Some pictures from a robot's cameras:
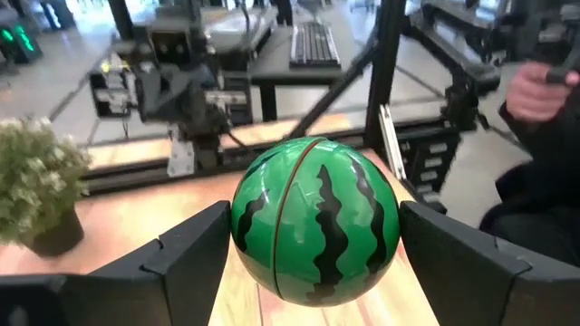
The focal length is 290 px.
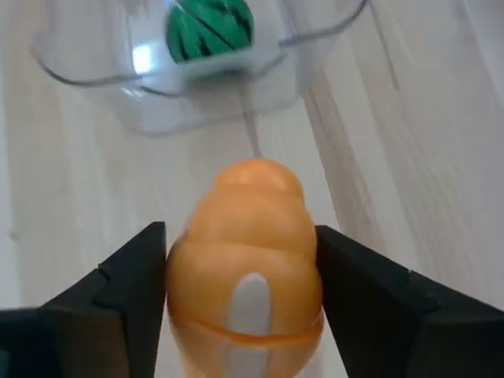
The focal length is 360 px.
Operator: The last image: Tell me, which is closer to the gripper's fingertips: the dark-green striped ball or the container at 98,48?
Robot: The dark-green striped ball
